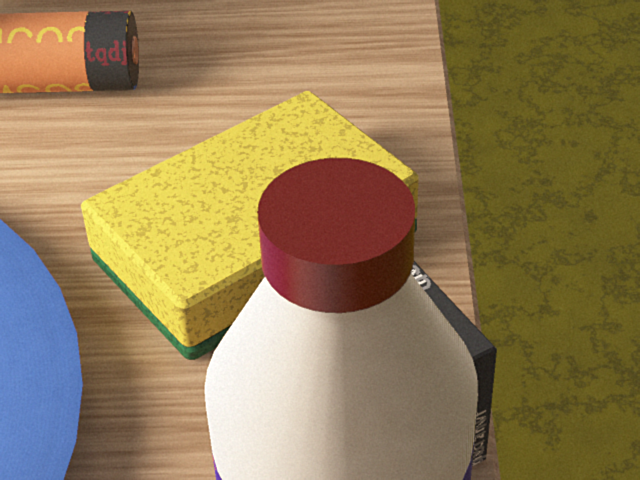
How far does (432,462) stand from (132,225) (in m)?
0.210

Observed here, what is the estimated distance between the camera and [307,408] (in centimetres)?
25.6

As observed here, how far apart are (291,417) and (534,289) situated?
135.5 centimetres

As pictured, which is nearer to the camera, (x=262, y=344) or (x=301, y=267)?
(x=301, y=267)

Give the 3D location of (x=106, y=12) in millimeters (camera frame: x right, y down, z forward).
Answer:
(-88, -94, 538)

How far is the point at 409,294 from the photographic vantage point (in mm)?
259

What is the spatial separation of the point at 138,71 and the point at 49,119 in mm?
45

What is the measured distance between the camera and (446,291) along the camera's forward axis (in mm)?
462

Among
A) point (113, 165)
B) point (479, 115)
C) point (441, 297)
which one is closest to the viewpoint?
point (441, 297)

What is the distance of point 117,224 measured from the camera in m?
0.450

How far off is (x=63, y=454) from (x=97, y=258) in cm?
9.7

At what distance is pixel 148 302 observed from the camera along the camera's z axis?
1.465ft

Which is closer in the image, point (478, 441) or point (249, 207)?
point (478, 441)

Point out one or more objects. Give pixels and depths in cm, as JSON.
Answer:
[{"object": "sponge", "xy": [209, 217], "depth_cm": 45.1}]

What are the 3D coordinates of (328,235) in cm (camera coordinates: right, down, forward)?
(0.2, -0.1, 24.1)

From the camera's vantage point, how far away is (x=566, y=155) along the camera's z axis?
1.764 metres

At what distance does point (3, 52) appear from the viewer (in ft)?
1.737

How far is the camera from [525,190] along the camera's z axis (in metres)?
1.716
